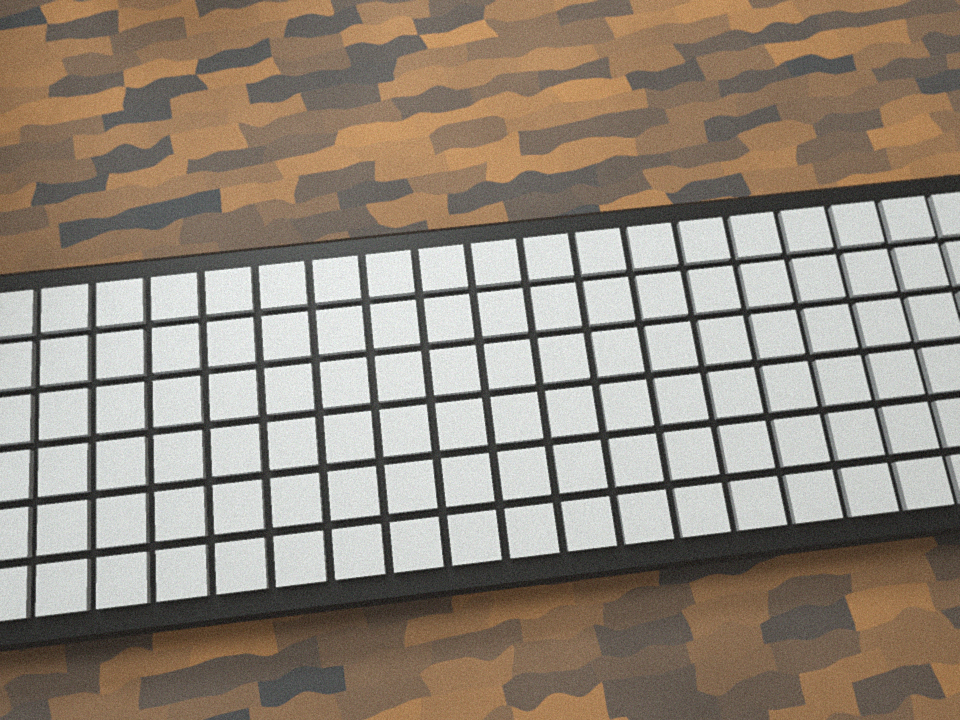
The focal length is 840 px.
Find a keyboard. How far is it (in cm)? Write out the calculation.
Position in the image: (475, 408)
Endpoints: (460, 226), (498, 589)
Size in the image = sqrt((498 - 460)^2 + (589 - 226)^2) = 365 px
True size: about 12.8 cm
Distance = focal length * true size / size in the image = 840 * 12.8 / 365 = 29.5 cm
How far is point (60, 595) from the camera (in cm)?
26.9
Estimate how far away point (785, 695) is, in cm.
28.0
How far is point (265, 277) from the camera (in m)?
0.299
